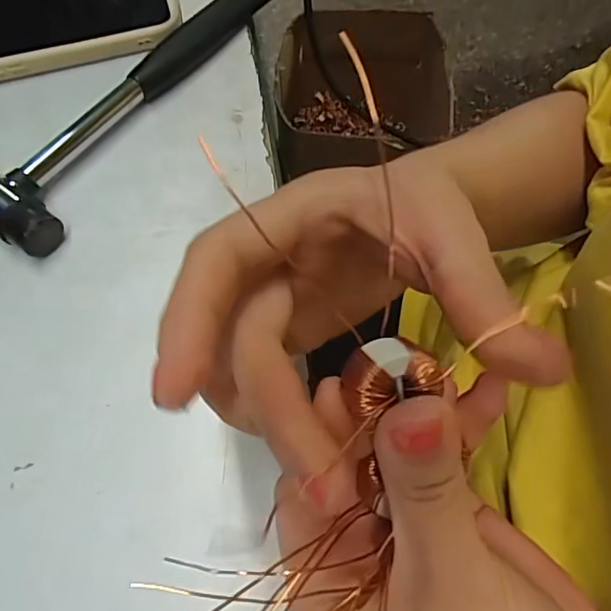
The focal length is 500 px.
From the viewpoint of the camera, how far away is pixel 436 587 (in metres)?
0.124

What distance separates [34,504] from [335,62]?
0.977 meters

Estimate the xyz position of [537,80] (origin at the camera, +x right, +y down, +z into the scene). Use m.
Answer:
(0.570, -0.555, 1.254)

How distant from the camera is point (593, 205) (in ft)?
0.895

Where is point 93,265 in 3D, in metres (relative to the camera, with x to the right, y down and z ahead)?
(-0.103, -0.020, 0.239)

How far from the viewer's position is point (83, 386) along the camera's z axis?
21.9 centimetres

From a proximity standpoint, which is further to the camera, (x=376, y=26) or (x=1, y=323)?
(x=376, y=26)

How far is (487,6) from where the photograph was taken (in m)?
1.345

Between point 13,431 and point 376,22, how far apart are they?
2.998 ft

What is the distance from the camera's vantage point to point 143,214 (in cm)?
24.9

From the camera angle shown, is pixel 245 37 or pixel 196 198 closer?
pixel 196 198

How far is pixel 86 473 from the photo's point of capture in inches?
8.00

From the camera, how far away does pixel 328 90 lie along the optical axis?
1.045m

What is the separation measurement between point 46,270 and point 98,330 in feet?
0.136

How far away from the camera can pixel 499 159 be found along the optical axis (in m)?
0.248

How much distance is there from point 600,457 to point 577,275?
3.11 inches

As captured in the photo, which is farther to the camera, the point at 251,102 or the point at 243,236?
the point at 251,102

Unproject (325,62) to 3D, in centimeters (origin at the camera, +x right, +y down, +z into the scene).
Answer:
(3.8, -47.9, 98.6)

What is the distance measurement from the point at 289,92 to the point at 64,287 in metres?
0.921

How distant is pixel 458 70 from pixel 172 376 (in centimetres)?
135.8

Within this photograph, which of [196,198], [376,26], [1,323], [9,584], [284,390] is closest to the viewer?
[284,390]

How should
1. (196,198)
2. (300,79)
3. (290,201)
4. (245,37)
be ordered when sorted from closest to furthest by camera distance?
1. (290,201)
2. (196,198)
3. (245,37)
4. (300,79)

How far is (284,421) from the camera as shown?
0.117 metres
